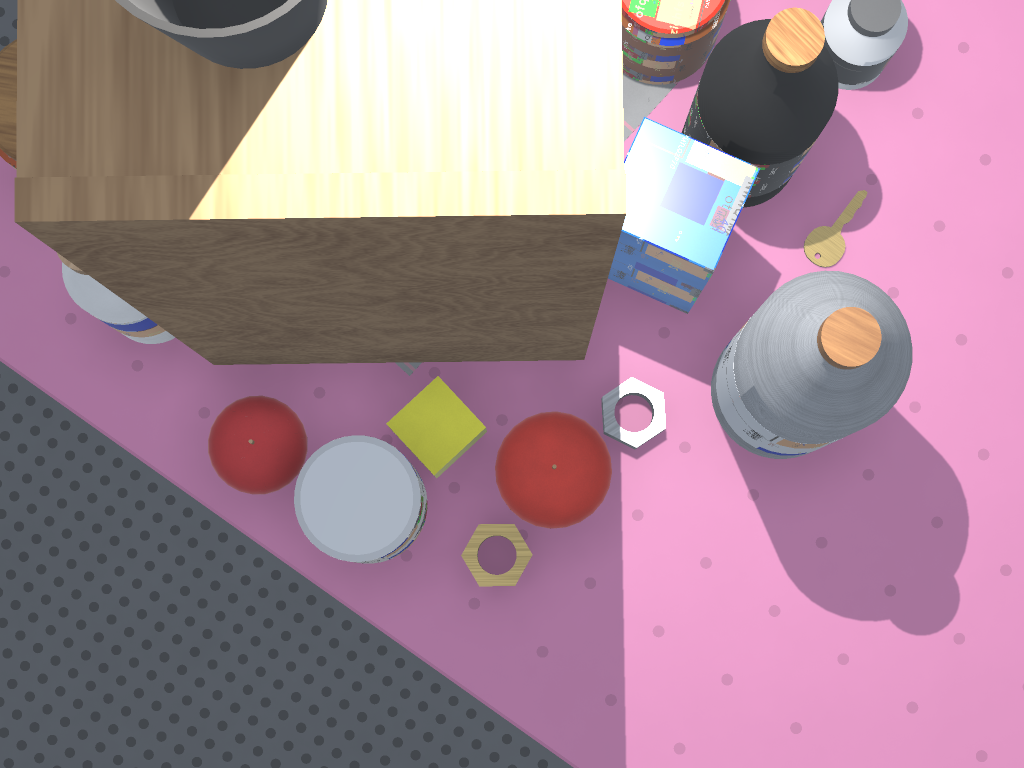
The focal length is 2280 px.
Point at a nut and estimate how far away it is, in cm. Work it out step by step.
Pixel: (480, 538)
Edges: (462, 555), (532, 555)
Size in the image = 532 - 462 = 70 px
Actual size: about 4.3 cm
Distance = focal length * actual size / size in the image = 2280 * 4.3 / 70 = 140.1 cm
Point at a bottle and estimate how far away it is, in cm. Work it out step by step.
Pixel: (766, 97)
Edges: (706, 63), (817, 136)
Size in the image = sqrt((817 - 706)^2 + (136 - 63)^2) = 133 px
Actual size: about 7.4 cm
Distance = focal length * actual size / size in the image = 2280 * 7.4 / 133 = 126.9 cm
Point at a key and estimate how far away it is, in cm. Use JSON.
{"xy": [831, 236], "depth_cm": 145.1}
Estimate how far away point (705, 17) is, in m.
1.33
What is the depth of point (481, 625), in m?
1.43
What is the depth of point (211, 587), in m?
2.21
